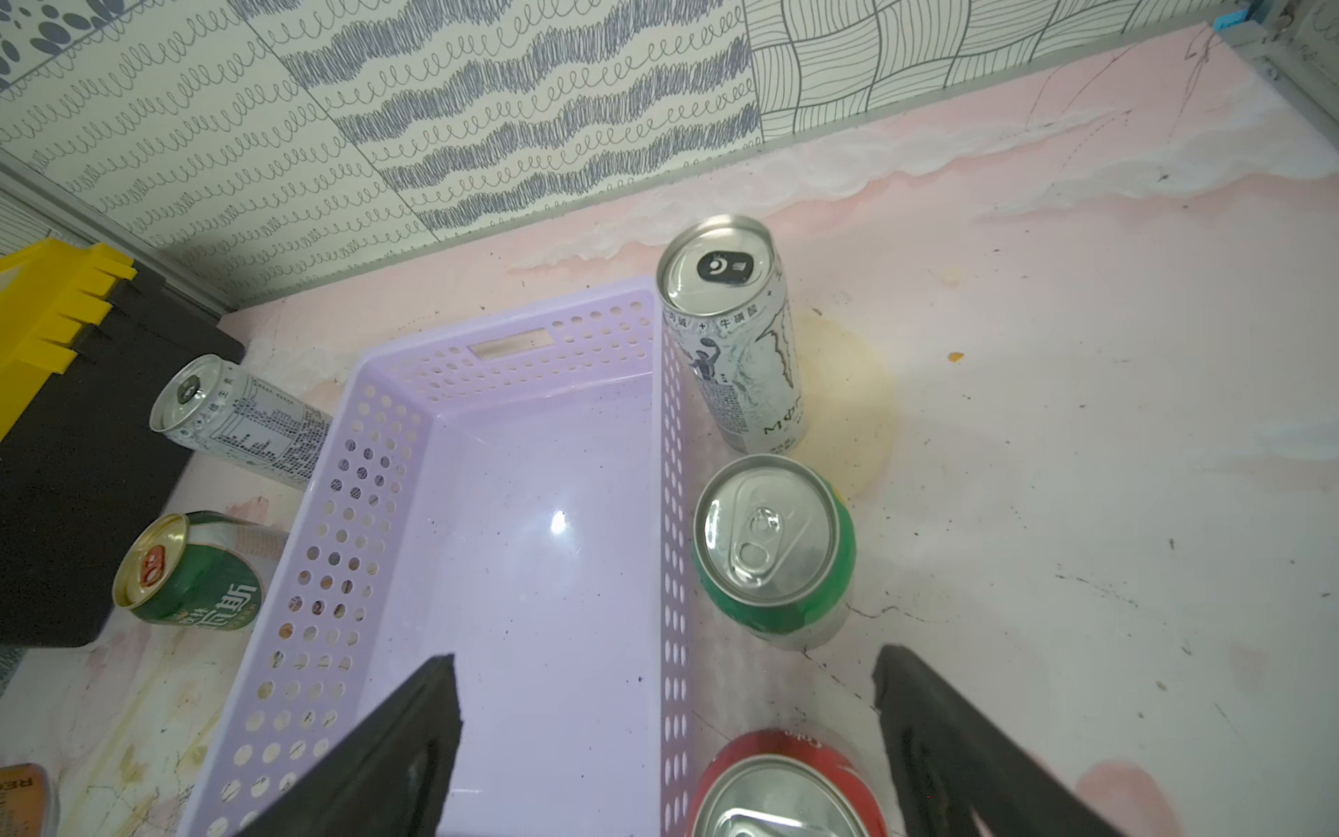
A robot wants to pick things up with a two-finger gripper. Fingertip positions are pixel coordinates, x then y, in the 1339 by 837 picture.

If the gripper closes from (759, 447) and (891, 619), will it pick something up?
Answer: Yes

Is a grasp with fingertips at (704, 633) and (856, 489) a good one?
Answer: Yes

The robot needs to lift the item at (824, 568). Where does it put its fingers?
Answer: [[688, 593], [871, 512]]

